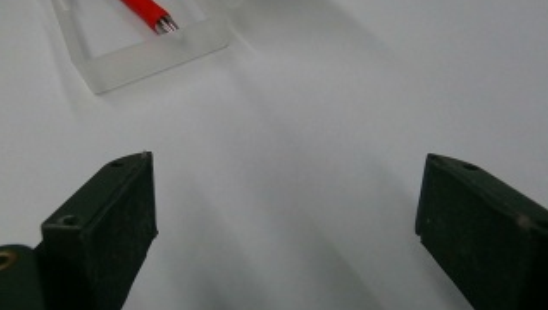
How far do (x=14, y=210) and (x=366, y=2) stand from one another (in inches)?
7.49

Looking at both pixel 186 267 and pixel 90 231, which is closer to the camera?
pixel 90 231

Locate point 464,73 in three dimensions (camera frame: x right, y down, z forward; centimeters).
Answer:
(8.6, -3.7, 17.4)

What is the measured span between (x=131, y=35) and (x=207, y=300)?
0.449 feet

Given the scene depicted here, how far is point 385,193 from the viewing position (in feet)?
0.461

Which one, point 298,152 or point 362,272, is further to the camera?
point 298,152

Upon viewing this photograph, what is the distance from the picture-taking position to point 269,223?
134 mm

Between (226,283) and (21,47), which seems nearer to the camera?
(226,283)

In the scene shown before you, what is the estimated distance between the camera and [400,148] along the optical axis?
151 millimetres

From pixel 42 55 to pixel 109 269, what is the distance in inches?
6.13

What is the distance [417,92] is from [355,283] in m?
0.090

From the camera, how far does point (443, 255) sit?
0.089 meters

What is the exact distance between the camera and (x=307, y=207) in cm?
13.7

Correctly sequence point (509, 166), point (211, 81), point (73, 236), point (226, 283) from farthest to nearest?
point (211, 81) → point (509, 166) → point (226, 283) → point (73, 236)

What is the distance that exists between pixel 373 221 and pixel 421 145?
0.131ft

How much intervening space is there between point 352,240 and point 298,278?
0.023 meters

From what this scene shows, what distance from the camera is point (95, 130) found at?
0.154 metres

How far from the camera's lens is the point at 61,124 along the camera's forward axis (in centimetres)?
15.6

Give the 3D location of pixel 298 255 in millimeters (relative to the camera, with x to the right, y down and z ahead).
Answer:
(8, 34, 128)

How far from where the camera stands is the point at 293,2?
200 millimetres

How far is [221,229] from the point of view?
0.132 meters

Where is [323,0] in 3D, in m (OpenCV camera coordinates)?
(0.026, -0.083, 0.202)

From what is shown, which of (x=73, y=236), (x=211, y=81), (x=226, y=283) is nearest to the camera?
(x=73, y=236)
